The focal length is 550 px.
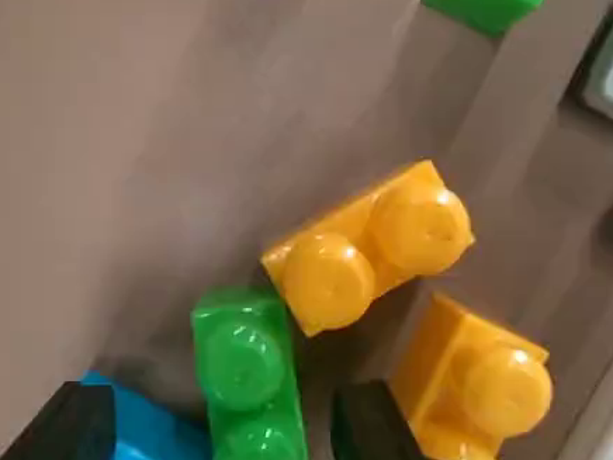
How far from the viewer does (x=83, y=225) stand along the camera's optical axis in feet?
0.69

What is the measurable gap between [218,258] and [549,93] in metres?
0.14

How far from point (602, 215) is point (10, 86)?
235 mm

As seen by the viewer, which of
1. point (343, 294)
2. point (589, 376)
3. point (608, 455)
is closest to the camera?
point (343, 294)

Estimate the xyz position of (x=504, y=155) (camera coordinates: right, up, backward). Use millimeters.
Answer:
(75, 28, -213)

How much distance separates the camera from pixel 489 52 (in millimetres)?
209

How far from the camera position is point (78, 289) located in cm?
21.1

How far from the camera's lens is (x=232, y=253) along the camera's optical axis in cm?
21.2

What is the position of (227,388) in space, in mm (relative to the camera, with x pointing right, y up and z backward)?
(-24, -47, -160)

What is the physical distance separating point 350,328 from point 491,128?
9.3 centimetres

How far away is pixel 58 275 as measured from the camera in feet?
0.69

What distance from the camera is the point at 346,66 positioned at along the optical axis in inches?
8.18

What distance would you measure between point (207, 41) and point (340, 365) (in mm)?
136

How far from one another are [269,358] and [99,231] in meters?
0.09

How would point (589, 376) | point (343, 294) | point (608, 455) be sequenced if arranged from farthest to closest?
point (589, 376) > point (608, 455) > point (343, 294)

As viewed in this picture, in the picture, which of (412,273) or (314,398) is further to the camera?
(314,398)

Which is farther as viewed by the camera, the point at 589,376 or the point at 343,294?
the point at 589,376

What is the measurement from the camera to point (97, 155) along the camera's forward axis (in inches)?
8.16

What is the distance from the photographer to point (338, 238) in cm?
16.3

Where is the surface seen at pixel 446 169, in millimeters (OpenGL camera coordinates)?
(53, 23, -212)

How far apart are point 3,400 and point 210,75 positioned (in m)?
0.16

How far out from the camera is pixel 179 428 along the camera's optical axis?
0.684 feet

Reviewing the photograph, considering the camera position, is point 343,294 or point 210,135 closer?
point 343,294
